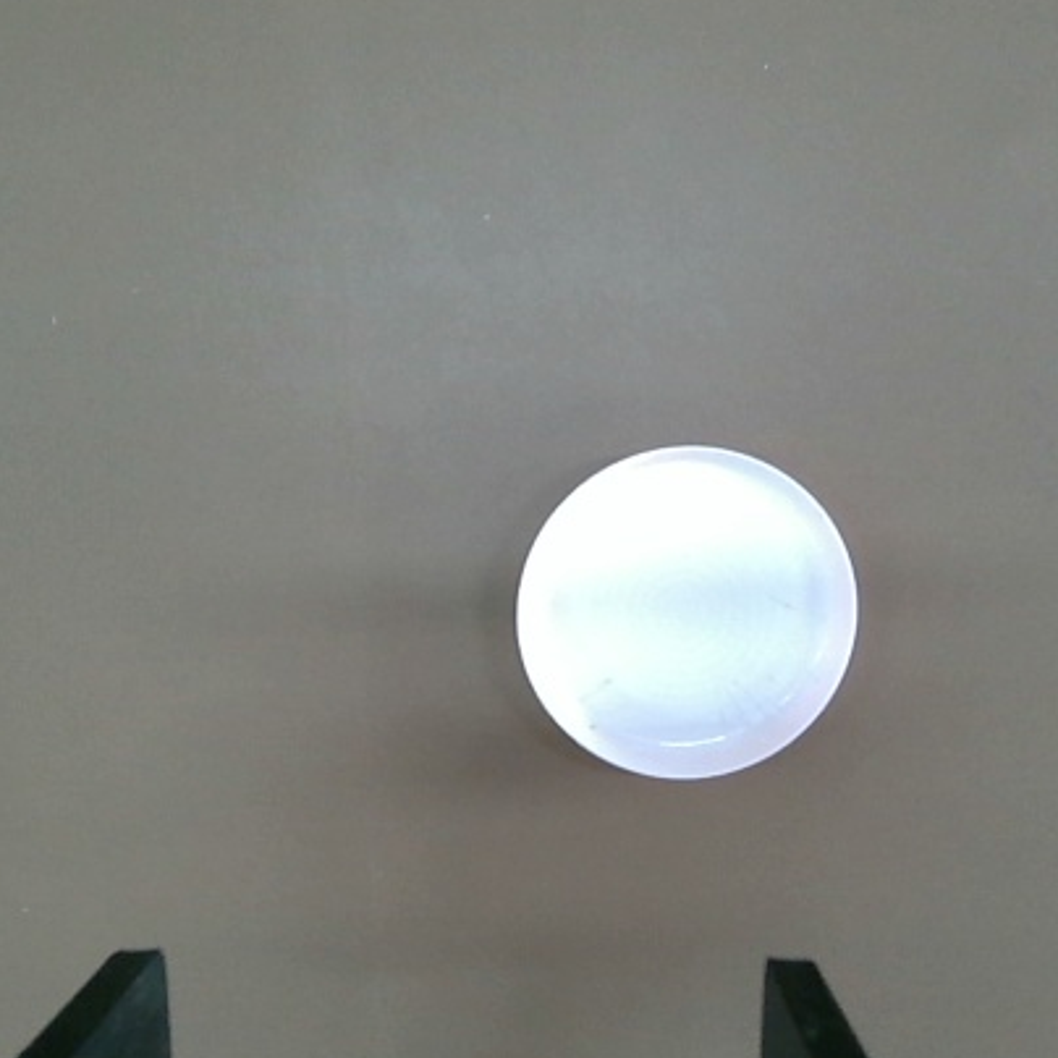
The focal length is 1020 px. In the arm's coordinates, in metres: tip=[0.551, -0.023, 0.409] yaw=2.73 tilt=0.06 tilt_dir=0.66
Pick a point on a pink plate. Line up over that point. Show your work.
Pink plate: pixel (690, 614)
Spot straight below the gripper: (535, 599)
Offset right in the image ~ 0.086 m
Offset up in the image ~ -0.009 m
Image right, in the arm's axes = (cos(yaw), sin(yaw)) = (cos(2.73), sin(2.73)) = (-0.916, 0.400)
Image up, in the arm's axes = (-sin(yaw), cos(yaw)) = (-0.400, -0.916)
Move = offset right * image right + offset up * image up = 0.086 * (-0.916, 0.400) + (-0.009) * (-0.400, -0.916) = (-0.075, 0.043) m
Goal = tip + move = (0.551, -0.023) + (-0.075, 0.043) = (0.476, 0.020) m
Length of the move = sqrt((-0.075)**2 + 0.043**2) = 0.086 m
Lined up already (within 0.02 m)? 0.086 >= 0.02, so no
